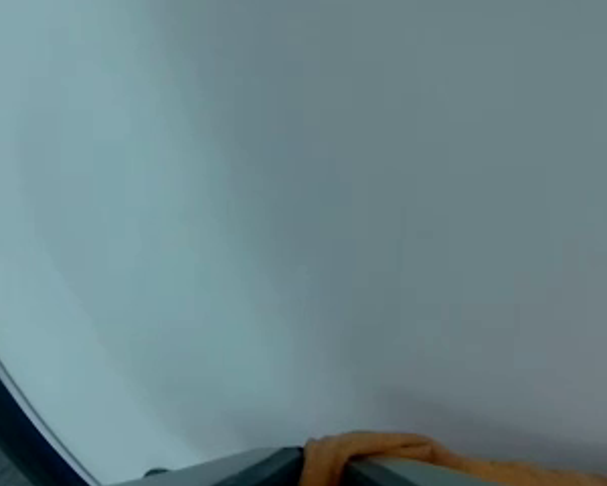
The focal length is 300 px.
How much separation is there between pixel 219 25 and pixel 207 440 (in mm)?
361

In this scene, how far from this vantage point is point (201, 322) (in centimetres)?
23.1

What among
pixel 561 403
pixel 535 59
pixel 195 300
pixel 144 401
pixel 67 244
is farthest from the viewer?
pixel 144 401

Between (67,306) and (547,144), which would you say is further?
(67,306)

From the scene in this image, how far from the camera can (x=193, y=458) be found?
0.299 m

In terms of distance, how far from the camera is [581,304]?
0.418 ft

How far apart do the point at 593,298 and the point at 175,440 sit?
420mm

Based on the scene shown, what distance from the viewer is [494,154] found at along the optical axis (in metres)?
0.130

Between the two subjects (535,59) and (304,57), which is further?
(304,57)

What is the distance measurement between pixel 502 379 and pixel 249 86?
22.8 centimetres

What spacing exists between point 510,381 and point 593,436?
94mm

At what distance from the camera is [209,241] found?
20.4cm

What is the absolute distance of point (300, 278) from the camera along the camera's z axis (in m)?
0.187

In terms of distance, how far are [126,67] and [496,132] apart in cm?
22.7

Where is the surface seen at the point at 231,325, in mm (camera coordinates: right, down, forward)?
(-54, 60, 220)

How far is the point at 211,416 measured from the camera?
26.8 centimetres

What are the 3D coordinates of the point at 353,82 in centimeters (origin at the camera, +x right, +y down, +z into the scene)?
(2.3, -8.0, 14.5)

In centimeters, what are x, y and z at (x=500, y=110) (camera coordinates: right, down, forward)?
(8.9, -6.4, 12.4)

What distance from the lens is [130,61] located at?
0.606 feet

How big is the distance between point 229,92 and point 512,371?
0.769ft

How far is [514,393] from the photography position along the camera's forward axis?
0.154 metres

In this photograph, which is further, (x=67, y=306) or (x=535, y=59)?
(x=67, y=306)

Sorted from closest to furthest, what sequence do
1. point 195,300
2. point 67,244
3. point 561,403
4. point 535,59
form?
1. point 535,59
2. point 561,403
3. point 195,300
4. point 67,244
